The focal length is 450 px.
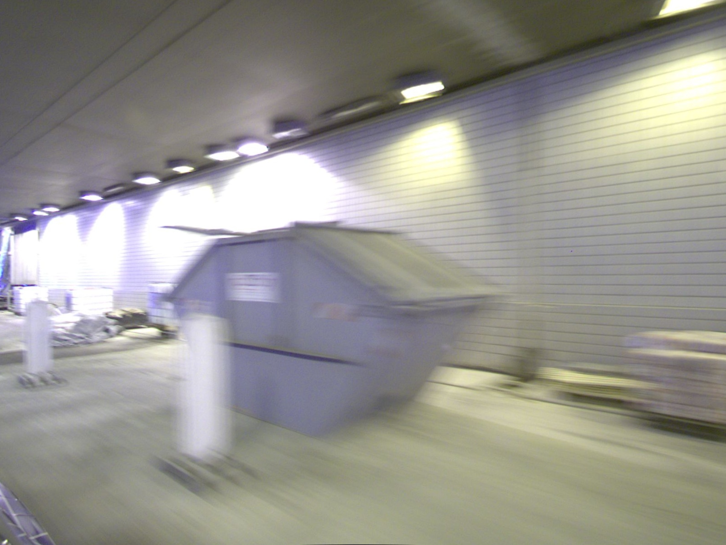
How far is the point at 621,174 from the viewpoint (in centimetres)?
574

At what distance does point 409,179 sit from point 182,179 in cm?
785

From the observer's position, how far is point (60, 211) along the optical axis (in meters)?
18.7

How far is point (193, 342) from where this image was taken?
10.6 meters

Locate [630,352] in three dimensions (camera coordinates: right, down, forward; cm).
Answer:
(327, 95, 555)

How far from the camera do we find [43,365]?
8.04 m

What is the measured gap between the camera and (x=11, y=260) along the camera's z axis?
77.5 feet

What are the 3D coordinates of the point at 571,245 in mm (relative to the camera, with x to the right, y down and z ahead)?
(2829, -358, 6136)

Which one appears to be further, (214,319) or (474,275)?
(214,319)

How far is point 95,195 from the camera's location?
15.6m

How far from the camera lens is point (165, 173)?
12995mm

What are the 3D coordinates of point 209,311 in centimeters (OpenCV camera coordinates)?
(-179, 45, 530)

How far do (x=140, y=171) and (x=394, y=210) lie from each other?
27.4 feet

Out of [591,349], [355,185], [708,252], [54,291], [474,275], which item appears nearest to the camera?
[474,275]

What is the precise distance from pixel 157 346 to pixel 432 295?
848 cm

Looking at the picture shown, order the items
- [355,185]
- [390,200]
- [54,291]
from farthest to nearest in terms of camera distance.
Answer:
[54,291] → [355,185] → [390,200]

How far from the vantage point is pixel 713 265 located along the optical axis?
16.8ft

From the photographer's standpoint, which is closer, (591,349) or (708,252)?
(708,252)

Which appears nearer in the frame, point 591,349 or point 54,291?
point 591,349

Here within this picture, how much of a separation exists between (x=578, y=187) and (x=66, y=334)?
11154 millimetres

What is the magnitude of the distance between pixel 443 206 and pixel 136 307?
38.1 ft

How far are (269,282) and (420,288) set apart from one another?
5.44ft

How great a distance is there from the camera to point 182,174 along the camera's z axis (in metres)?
13.0
